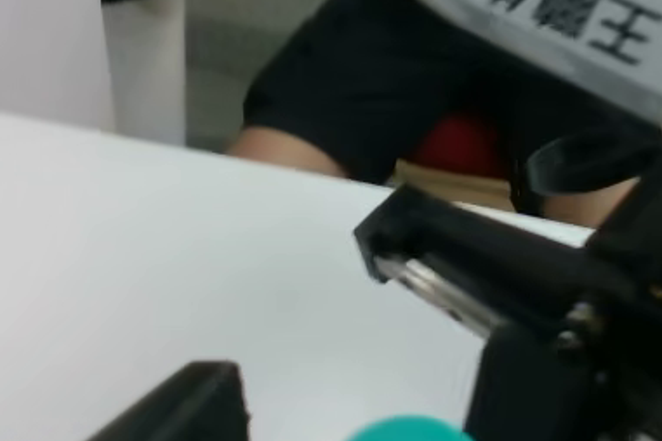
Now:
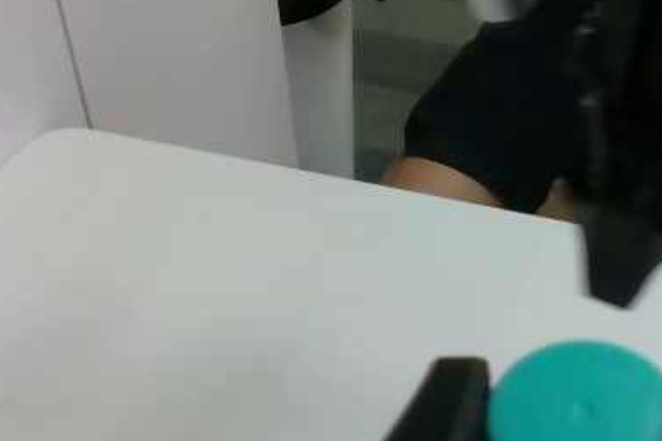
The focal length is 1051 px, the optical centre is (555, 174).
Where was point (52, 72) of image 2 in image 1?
out of view
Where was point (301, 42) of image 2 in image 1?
[128, 21]
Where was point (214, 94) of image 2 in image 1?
[25, 67]
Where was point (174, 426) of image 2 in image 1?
out of view
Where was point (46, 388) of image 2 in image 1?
out of view
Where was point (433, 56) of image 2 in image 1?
[275, 45]
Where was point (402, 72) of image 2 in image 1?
[241, 60]
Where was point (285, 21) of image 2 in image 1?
out of view
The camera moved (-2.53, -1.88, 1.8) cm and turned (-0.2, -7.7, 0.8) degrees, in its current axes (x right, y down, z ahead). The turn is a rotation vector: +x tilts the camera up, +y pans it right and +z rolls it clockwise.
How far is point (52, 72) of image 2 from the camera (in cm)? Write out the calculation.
Same point in image 1: out of view, so can't triangulate
Depth by eye ~ 75.0 cm
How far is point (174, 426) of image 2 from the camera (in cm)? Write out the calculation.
Same point in image 1: out of view, so can't triangulate
Depth by eye ~ 55.1 cm
